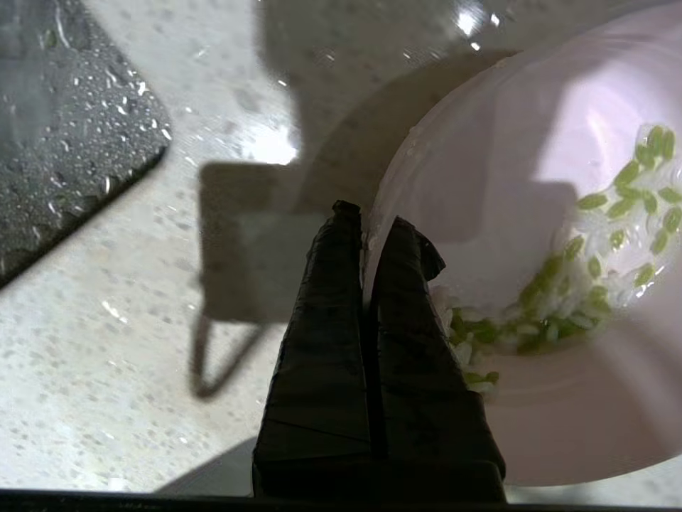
If I'm looking through this camera, how far away is the spot at (81, 212)? In cm, please. No need to be exact.
15 cm
Say the depth of the spot at (536, 363). In cm, please. No need to be exact.
17 cm
What's the depth to the spot at (106, 466)? In cm, please. No need to be exact.
19 cm
Which is further into the scene, the spot at (216, 478) or the spot at (662, 284)?
the spot at (216, 478)
